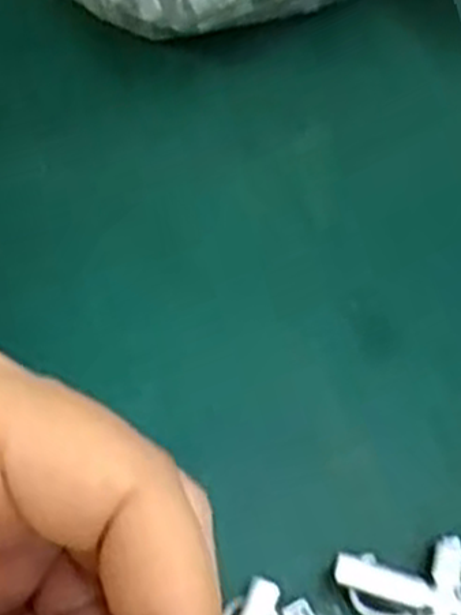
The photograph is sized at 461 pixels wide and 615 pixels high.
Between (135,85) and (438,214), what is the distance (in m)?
0.103

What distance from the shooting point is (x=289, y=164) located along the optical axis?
303mm

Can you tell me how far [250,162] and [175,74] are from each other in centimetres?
4.3

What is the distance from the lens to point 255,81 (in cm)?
31.9

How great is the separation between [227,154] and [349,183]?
0.122 ft

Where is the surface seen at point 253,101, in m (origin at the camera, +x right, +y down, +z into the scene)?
(0.007, -0.064, 0.314)

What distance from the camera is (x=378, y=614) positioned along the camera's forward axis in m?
0.236

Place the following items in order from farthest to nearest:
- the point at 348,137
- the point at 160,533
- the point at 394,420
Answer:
1. the point at 348,137
2. the point at 394,420
3. the point at 160,533

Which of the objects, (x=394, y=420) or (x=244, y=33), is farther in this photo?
(x=244, y=33)

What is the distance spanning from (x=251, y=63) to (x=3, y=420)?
0.197 metres

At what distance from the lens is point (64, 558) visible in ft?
0.606

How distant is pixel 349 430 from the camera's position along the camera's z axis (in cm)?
25.6

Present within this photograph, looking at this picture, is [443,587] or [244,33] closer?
[443,587]

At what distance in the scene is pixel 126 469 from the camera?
0.157 meters

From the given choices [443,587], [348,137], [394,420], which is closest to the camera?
[443,587]

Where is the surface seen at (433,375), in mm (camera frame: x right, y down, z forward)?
(50, 16, 265)

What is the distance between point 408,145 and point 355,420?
0.300 feet

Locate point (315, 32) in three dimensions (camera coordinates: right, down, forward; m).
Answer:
(0.028, -0.090, 0.329)

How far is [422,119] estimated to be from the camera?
1.013 ft

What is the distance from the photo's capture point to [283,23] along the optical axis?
1.077 feet

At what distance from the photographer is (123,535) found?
0.155 meters

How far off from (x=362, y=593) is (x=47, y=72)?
0.189 metres

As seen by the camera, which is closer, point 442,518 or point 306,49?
point 442,518
